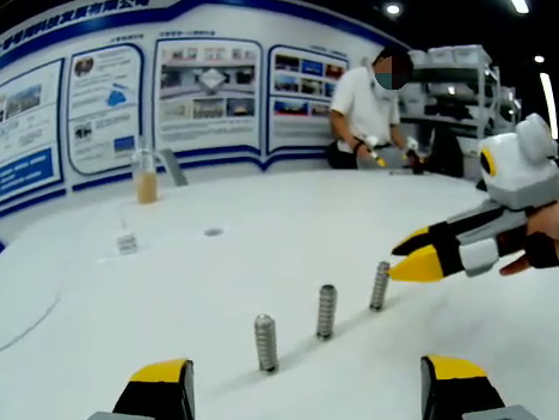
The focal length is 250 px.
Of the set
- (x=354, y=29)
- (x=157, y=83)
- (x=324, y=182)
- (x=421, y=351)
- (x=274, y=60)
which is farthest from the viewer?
(x=354, y=29)

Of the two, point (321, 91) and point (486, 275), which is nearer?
point (486, 275)

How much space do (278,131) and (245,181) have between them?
1.49 meters

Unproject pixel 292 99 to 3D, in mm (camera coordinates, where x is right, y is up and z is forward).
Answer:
(103, 1085, 2331)

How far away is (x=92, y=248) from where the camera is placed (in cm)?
42.8

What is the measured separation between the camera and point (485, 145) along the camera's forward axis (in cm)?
16.0

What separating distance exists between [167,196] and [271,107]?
1.72 meters

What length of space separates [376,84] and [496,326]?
1.62 meters

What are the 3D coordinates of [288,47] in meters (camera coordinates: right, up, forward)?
(0.048, 1.622, 2.146)

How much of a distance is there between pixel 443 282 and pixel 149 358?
375 millimetres

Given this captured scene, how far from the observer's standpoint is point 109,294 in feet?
0.92

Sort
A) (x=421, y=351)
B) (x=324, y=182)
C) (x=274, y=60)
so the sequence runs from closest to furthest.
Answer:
(x=421, y=351) → (x=324, y=182) → (x=274, y=60)

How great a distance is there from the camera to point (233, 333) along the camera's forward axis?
0.23 meters

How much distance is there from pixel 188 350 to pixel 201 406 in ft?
0.22

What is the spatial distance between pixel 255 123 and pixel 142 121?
100.4 centimetres

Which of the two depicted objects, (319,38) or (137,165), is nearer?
(137,165)

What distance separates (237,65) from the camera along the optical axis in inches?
78.30

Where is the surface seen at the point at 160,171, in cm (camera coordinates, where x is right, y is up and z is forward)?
(-101.4, 34.7, 198.7)

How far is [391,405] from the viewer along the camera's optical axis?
135 mm

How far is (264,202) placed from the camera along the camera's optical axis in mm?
696

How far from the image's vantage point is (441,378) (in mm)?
67

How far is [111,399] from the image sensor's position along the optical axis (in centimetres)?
13.3

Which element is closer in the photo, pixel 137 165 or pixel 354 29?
pixel 137 165
